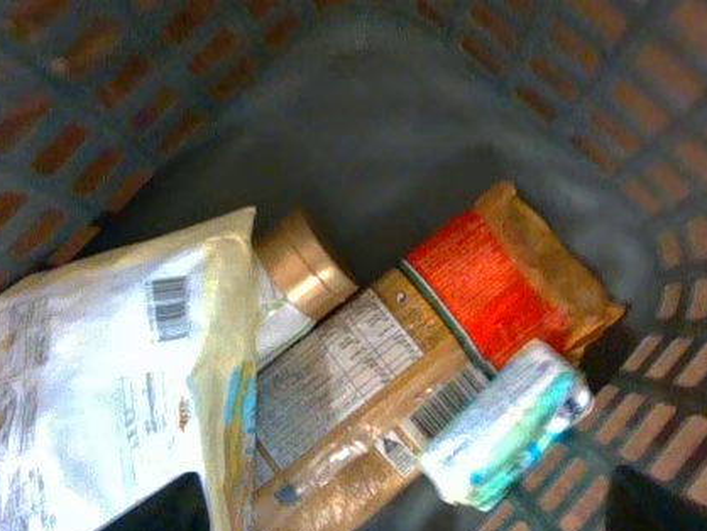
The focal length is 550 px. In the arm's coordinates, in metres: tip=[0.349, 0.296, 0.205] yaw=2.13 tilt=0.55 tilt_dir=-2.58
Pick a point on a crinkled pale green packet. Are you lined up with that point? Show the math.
Crinkled pale green packet: at (494, 442)
Going straight down, the gripper lands at: (410, 412)
Error right in the picture ≈ 0.034 m
Error up in the picture ≈ -0.011 m
Picture right, in the arm's axes = (cos(yaw), sin(yaw)) = (cos(2.13), sin(2.13)) = (-0.531, 0.848)
Picture up, in the arm's axes = (-sin(yaw), cos(yaw)) = (-0.848, -0.531)
Move = error right × picture right + error up × picture up = 0.034 × (-0.531, 0.848) + (-0.011) × (-0.848, -0.531) = (-0.009, 0.035) m
Target = tip + move = (0.349, 0.296) + (-0.009, 0.035) = (0.340, 0.331) m
Distance to move = √((-0.009)² + 0.035²) = 0.036 m
Lined up (within 0.02 m)? 0.036 ≥ 0.02, so no
